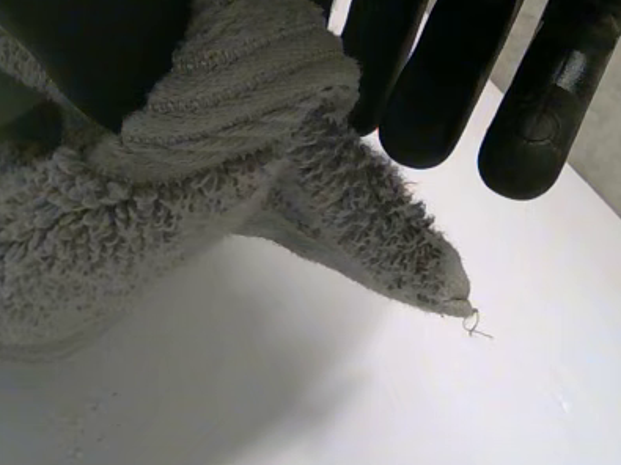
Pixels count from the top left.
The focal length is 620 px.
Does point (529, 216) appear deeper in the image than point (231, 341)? yes
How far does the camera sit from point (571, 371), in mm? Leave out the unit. 392
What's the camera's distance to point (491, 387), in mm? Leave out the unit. 342
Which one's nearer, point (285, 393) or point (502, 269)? point (285, 393)
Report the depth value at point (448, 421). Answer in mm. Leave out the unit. 310
